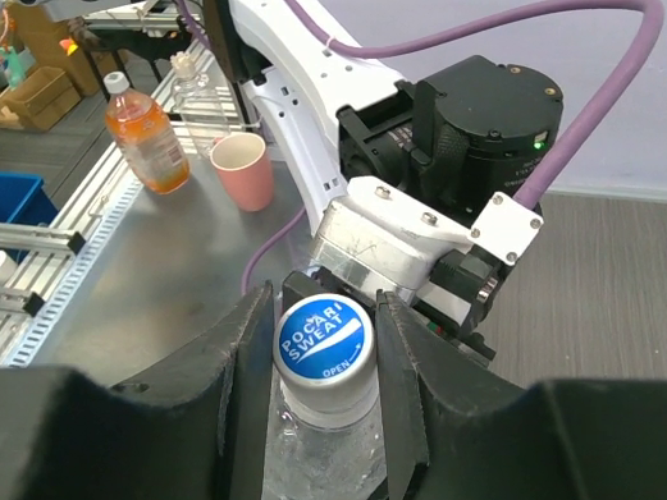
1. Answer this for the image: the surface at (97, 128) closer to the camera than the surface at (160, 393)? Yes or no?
No.
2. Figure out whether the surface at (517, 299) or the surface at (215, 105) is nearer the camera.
Out of the surface at (215, 105) and the surface at (517, 299), closest to the camera is the surface at (517, 299).
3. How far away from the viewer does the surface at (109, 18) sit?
From the viewpoint of this photo, the surface at (109, 18) is 49.6 inches away.
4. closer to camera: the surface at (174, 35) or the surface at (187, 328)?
Of the surface at (174, 35) and the surface at (187, 328), the lower depth value goes to the surface at (187, 328).
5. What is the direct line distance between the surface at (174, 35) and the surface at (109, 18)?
The distance of the surface at (174, 35) from the surface at (109, 18) is about 7.8 inches.
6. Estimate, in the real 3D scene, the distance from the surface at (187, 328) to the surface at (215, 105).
A string stretched from the surface at (187, 328) to the surface at (215, 105) would measure 15.0 inches.
